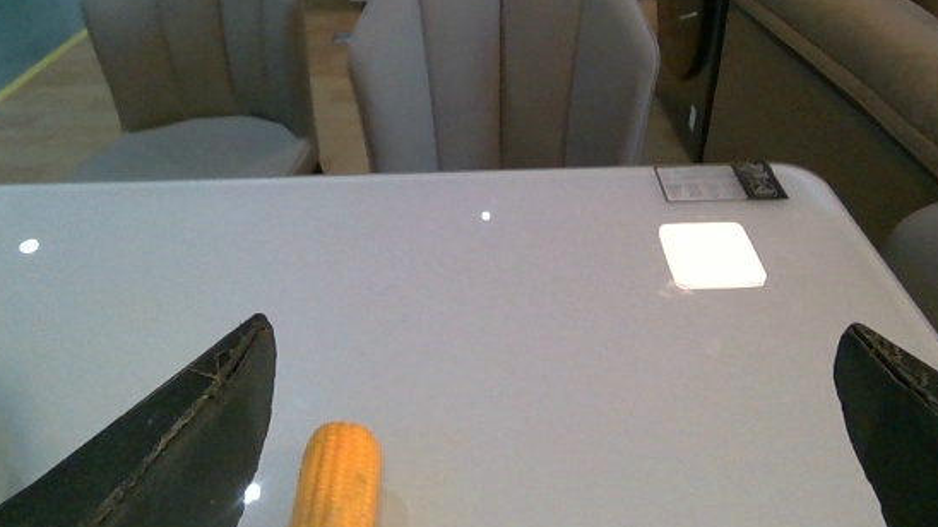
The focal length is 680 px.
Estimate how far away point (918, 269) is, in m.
0.666
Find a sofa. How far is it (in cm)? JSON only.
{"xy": [875, 98], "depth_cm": 117.1}
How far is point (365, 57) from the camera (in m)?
0.968
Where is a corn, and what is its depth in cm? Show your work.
Position in the image: (331, 507)
Endpoints: (294, 504), (377, 516)
Size in the image = √((377 − 294)² + (516 − 504)²) = 84 px
Real size ≈ 4.9 cm
Depth = focal length × real size / size in the image = 680 × 4.9 / 84 = 39.7 cm
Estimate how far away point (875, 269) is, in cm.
67.0
